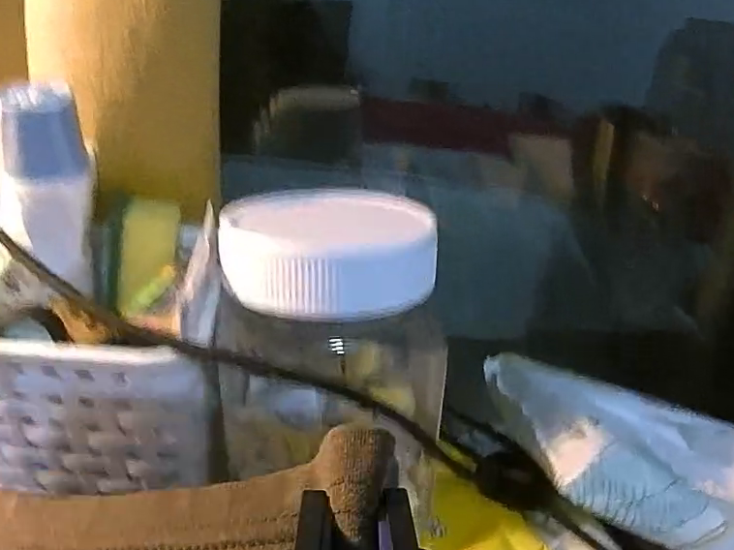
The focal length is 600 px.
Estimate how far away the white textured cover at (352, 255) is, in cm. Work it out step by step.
Physical size ≈ 6.0 cm
Edges: (220, 255), (436, 255)
Apparent size = 436 − 220 = 216 px
Depth = focal length × physical size / apparent size = 600 × 6.0 / 216 = 16.7 cm
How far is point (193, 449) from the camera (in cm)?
17.3
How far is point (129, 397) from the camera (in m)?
0.16
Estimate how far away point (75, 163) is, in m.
0.17
